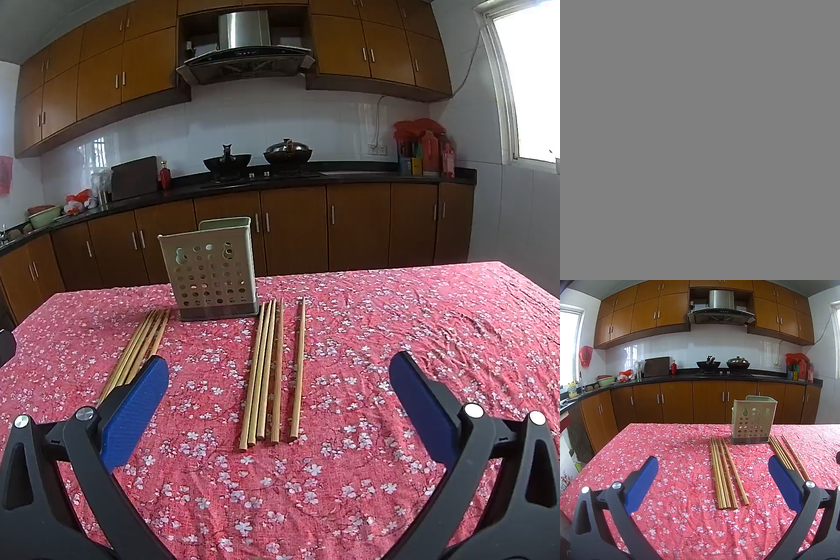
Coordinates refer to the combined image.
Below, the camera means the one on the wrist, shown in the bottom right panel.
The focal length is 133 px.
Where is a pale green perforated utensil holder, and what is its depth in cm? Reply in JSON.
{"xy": [752, 420], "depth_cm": 38.2}
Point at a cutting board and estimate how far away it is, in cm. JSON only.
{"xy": [656, 366], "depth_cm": 174.8}
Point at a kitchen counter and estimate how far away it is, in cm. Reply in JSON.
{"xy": [714, 378], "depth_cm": 141.2}
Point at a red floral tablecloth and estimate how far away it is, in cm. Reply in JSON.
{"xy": [682, 495], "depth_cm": 22.8}
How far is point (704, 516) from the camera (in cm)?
18.7
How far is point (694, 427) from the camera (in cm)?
52.2
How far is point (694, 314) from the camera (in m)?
1.225
